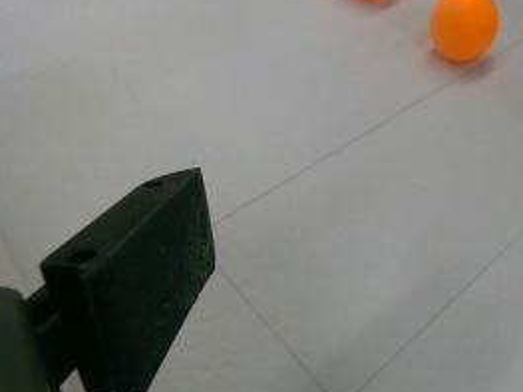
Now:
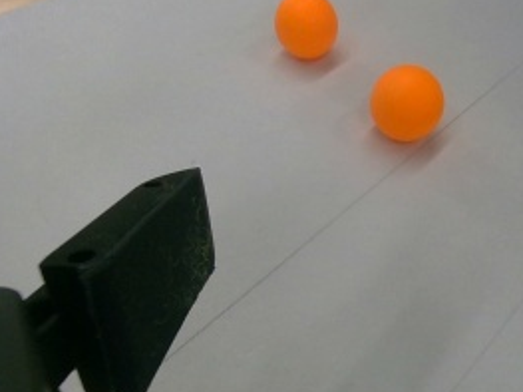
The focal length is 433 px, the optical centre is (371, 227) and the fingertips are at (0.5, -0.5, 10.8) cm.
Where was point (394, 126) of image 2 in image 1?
[451, 44]
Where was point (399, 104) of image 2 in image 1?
[458, 22]
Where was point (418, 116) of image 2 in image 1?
[475, 35]
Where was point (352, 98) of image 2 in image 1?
[410, 30]
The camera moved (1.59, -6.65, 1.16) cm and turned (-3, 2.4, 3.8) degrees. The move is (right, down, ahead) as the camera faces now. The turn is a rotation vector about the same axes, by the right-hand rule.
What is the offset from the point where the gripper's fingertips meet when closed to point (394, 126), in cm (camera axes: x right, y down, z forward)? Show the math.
Match in image 1: (451, 44)
Lens distortion: small
With the camera's turn undone = (451, 44) rotated by (3, -2.4, -3.8) degrees = (421, 13)
Parallax in y = 13 - 126 = -113 px
Pixels from centre = 13 - 227 = -214 px
Depth = (focal length * move down - pixels from centre * move ahead) / parallax = (433 * (-6.65) - (-214) * 1.16) / (-113) = (-2879.45 - (-248.24)) / (-113) = -2631.21 / (-113) = 23.3 cm
Right of the camera = (x - centre x) * depth / focal length = (394 - 371) * 23.3 / 433 = 1.2 cm
Down from the camera = (y - centre y) * depth / focal length = (126 - 227) * 23.3 / 433 = -5.4 cm
Offset = (right, down, depth) - fingertips = (1.2, -5.4, 23.3) - (0.5, -0.5, 10.8) = (0.7, -4.9, 12.5) cm
Between the fingers? no
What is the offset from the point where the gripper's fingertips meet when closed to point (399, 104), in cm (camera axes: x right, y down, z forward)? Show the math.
Match in image 1: (458, 22)
Lens distortion: small
With the camera's turn undone = (458, 22) rotated by (3, -2.4, -3.8) degrees = (427, -10)
Parallax in y = -10 - 104 = -114 px
Pixels from centre = -10 - 227 = -237 px
Depth = (focal length * move down - pixels from centre * move ahead) / parallax = (433 * (-6.65) - (-237) * 1.16) / (-114) = (-2879.45 - (-274.92)) / (-114) = -2604.53 / (-114) = 22.8 cm
Right of the camera = (x - centre x) * depth / focal length = (399 - 371) * 22.8 / 433 = 1.5 cm
Down from the camera = (y - centre y) * depth / focal length = (104 - 227) * 22.8 / 433 = -6.5 cm
Offset = (right, down, depth) - fingertips = (1.5, -6.5, 22.8) - (0.5, -0.5, 10.8) = (1.0, -6.0, 12.0) cm
Between the fingers? no
